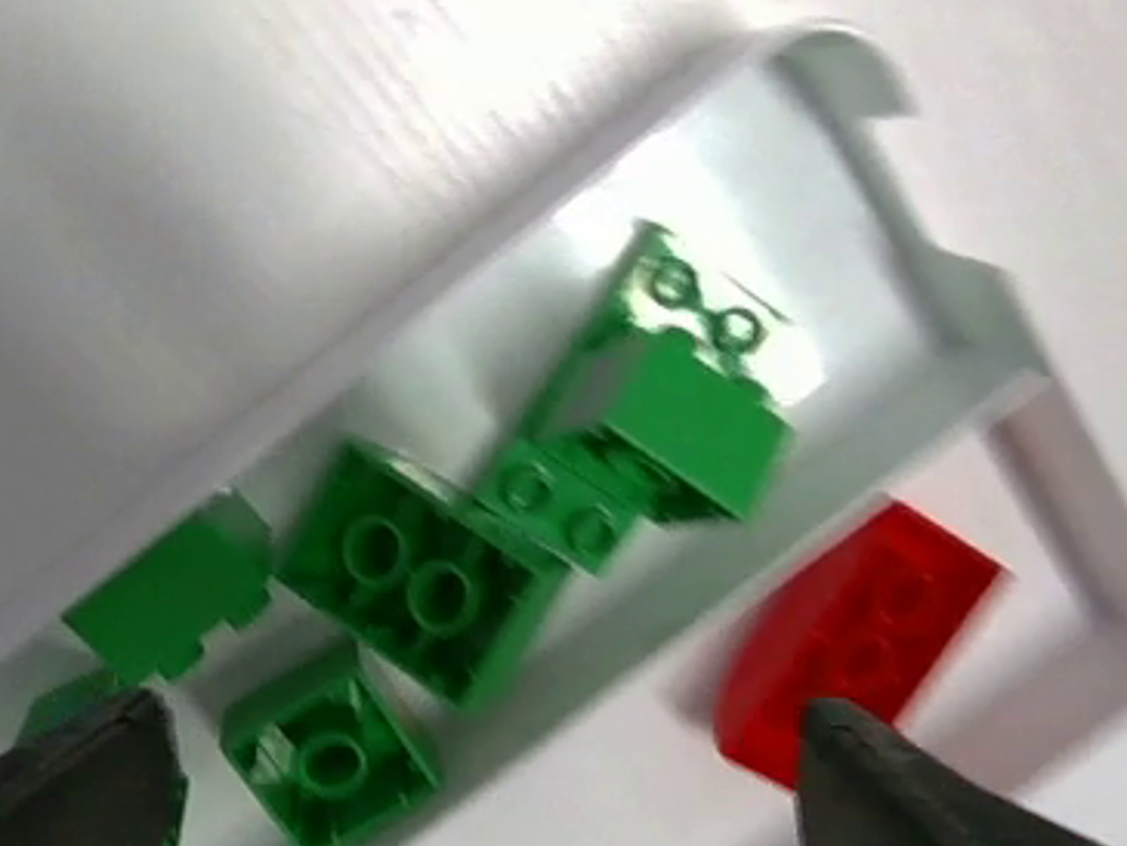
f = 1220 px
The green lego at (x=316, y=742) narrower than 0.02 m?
nope
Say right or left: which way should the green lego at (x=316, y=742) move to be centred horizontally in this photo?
right
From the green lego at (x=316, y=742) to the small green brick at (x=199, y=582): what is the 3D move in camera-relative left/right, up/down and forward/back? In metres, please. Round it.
0.02 m left / 0.03 m up / 0.03 m back
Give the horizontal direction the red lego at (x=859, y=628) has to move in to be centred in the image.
left
